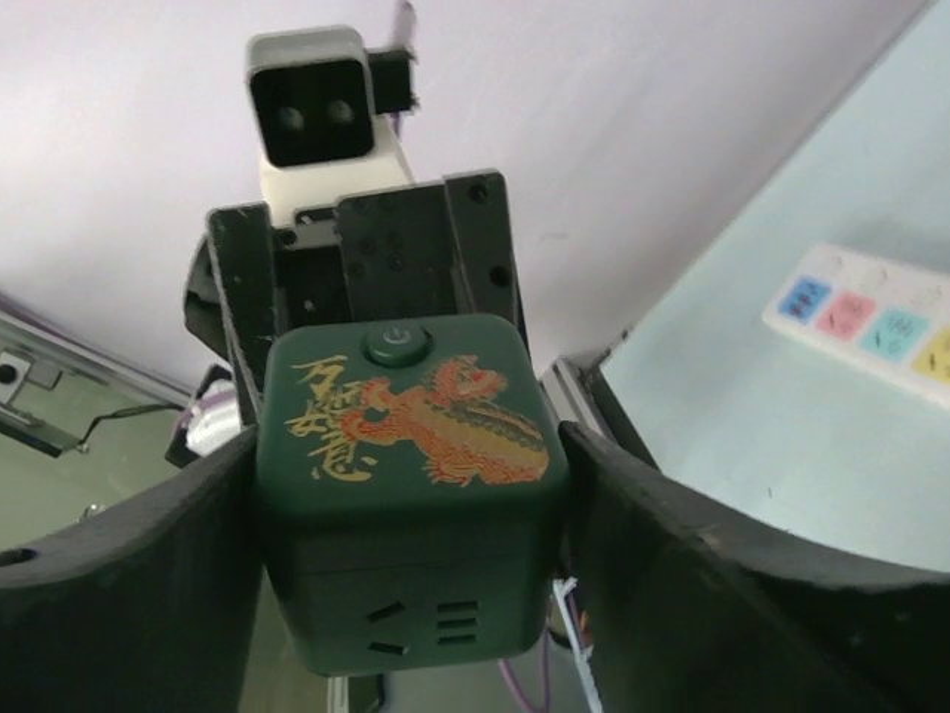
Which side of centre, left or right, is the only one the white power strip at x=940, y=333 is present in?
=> right
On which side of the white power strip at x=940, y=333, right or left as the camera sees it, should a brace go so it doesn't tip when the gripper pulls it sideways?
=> left
